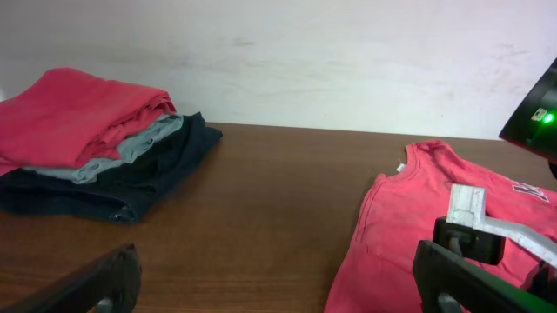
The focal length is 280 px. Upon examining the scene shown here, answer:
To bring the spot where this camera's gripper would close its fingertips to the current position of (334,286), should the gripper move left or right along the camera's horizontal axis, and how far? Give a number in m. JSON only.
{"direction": "right", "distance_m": 0.056}

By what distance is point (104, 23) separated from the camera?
20.69 inches

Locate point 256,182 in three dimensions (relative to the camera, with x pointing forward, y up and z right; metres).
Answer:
(0.437, -0.039, -0.036)

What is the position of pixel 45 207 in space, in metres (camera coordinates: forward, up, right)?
(0.339, -0.061, -0.284)

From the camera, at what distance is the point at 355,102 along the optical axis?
2.005 ft

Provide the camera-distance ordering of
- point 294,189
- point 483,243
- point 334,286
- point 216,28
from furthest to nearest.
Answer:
point 216,28 > point 294,189 > point 334,286 > point 483,243

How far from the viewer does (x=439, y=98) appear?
612mm

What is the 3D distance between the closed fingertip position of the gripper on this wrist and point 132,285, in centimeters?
4.7

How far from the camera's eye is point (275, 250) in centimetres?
32.2

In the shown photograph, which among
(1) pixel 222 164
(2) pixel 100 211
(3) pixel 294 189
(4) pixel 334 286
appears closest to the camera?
(4) pixel 334 286

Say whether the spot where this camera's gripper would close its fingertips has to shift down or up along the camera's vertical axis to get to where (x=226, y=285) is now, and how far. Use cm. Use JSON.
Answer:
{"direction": "down", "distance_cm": 9.3}

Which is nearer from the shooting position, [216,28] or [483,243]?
[483,243]

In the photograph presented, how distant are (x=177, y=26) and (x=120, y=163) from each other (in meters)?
0.299

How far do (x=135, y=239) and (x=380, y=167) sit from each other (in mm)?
399

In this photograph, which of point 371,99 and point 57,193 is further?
point 371,99

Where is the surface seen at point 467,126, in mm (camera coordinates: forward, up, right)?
(646, 71, 433)

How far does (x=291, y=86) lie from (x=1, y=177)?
473 mm

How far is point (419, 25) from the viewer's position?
0.541 metres

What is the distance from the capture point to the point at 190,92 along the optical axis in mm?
592

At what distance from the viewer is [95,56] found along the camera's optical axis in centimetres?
55.2

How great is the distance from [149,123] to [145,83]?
0.208 metres

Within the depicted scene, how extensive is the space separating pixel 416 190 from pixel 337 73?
11.10 inches

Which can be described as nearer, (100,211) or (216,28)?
(100,211)

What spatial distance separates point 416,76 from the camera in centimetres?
58.8

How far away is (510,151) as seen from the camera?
609mm

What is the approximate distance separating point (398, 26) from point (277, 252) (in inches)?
18.96

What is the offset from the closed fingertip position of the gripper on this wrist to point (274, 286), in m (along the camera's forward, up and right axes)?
(0.186, -0.096, -0.004)
